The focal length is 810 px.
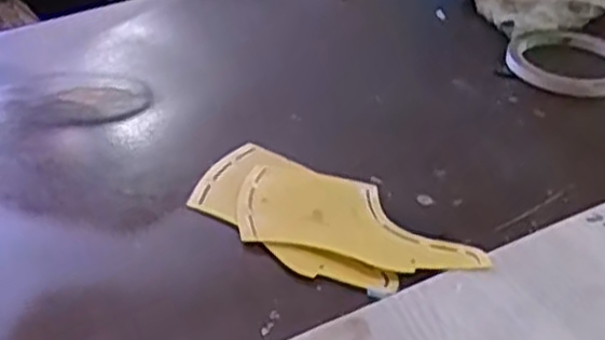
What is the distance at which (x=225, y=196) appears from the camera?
1.540ft

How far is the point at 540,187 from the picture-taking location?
1.617ft

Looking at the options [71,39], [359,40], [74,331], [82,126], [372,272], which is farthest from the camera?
[359,40]

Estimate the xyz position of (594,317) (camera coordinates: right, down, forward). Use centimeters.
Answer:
(13.5, 6.8, 37.7)

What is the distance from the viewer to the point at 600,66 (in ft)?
2.025

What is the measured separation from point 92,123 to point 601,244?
0.327 meters

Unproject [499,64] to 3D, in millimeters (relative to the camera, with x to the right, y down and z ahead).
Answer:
(152, -81, 631)

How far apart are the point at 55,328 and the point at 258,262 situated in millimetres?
106

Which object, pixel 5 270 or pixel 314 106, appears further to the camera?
pixel 314 106

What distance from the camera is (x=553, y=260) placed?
1.357 feet

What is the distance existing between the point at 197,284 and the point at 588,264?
7.71 inches

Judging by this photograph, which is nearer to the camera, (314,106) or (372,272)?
(372,272)

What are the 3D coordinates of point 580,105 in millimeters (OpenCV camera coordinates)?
(197, -46, 578)

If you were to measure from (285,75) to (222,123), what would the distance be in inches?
2.77

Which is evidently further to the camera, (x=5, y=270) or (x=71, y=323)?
(x=5, y=270)

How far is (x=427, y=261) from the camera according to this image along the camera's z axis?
1.358ft

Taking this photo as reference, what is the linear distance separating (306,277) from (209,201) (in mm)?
86

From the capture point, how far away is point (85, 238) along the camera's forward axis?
43.5cm

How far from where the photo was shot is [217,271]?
1.343 feet

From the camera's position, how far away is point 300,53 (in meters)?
0.717

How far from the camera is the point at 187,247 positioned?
421 mm

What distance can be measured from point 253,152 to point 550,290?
0.202m

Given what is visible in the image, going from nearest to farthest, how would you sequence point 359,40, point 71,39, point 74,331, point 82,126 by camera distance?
point 74,331, point 82,126, point 71,39, point 359,40
